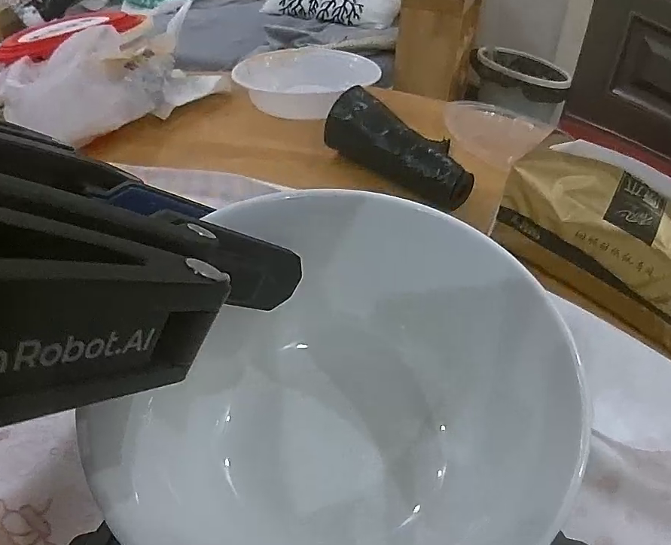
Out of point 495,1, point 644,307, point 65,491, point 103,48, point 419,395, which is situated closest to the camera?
point 419,395

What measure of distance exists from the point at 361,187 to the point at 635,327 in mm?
215

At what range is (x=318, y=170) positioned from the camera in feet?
1.170

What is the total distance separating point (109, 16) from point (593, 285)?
0.521m

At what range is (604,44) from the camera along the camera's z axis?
140.2 cm

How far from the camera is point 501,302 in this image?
0.404ft

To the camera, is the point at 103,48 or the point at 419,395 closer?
the point at 419,395

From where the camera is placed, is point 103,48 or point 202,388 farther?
point 103,48

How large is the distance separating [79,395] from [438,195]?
0.979ft

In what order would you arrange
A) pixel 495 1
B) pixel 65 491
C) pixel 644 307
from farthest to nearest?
pixel 495 1 → pixel 644 307 → pixel 65 491

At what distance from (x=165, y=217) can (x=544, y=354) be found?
0.096 m

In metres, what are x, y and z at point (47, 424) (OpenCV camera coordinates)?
(-0.142, 0.068, 0.187)

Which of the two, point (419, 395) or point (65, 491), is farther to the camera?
point (65, 491)

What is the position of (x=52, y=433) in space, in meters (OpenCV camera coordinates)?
(-0.136, 0.071, 0.182)

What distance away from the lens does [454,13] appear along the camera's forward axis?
77.2 cm

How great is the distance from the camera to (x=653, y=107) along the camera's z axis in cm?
147.0

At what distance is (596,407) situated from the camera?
0.202m

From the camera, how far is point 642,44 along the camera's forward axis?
4.383ft

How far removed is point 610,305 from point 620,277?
0.022 meters

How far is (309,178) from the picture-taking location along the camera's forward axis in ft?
1.142

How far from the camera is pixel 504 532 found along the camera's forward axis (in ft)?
0.270

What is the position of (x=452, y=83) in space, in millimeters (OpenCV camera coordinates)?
(239, -403, 896)

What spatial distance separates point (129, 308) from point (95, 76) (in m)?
0.377
